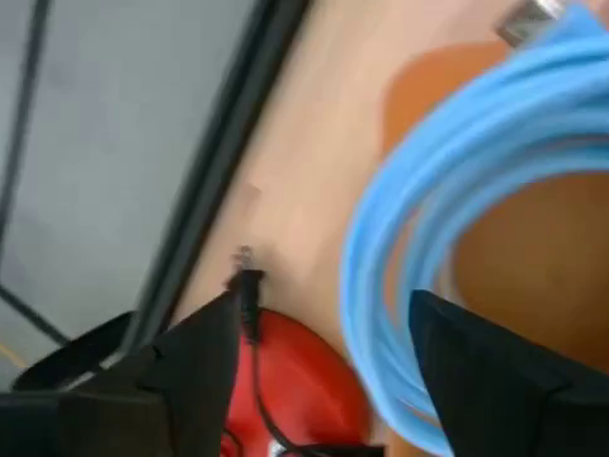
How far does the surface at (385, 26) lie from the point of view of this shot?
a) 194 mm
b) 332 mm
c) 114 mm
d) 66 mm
a)
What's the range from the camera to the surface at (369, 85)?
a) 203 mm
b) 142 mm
a)
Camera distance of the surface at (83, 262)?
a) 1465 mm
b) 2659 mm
a)
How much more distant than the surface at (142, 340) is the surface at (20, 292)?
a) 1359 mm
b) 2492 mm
a)
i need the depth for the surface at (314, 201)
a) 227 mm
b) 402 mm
a)
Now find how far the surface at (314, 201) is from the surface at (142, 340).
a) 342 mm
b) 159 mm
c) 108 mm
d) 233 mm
b)
